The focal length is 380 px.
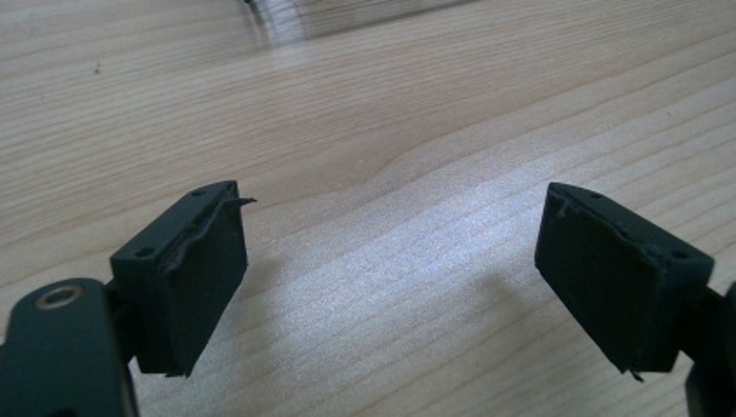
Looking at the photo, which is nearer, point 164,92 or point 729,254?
point 729,254

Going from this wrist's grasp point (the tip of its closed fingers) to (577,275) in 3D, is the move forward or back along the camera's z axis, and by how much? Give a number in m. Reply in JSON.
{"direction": "back", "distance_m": 0.030}

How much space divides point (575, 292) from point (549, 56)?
0.117 m

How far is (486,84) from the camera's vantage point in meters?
0.151

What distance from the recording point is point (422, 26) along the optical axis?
16.6 cm

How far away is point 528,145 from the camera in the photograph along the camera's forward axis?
138 millimetres

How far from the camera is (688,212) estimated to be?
12.7cm

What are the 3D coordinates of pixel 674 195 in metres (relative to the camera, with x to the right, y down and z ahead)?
(0.106, -0.005, 0.130)

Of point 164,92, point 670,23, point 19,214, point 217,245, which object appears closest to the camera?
point 217,245

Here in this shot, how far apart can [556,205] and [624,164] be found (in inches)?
2.88

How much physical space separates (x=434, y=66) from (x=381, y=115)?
35 mm

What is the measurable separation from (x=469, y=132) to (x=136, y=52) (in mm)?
138

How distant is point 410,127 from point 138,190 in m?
0.096

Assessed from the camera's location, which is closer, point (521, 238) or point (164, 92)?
point (521, 238)

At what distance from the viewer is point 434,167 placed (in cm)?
13.1

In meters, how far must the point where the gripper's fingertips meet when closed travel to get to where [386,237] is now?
0.006

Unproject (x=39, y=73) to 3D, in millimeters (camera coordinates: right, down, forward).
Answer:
(-128, -53, 146)

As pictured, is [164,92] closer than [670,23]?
Yes

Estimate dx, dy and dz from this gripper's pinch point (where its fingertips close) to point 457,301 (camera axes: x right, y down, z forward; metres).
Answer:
(0.016, 0.019, -0.004)

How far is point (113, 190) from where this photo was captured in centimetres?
12.3

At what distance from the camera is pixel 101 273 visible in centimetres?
11.0

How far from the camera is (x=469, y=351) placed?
0.103 metres

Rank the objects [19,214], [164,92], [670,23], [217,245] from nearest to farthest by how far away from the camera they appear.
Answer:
[217,245]
[19,214]
[164,92]
[670,23]

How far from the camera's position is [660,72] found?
0.519 feet

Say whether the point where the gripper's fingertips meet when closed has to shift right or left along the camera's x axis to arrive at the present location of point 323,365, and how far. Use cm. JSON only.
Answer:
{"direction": "left", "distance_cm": 2.1}

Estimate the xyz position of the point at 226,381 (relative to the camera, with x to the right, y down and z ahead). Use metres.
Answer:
(-0.037, 0.045, 0.098)

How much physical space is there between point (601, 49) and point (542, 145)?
0.214 feet
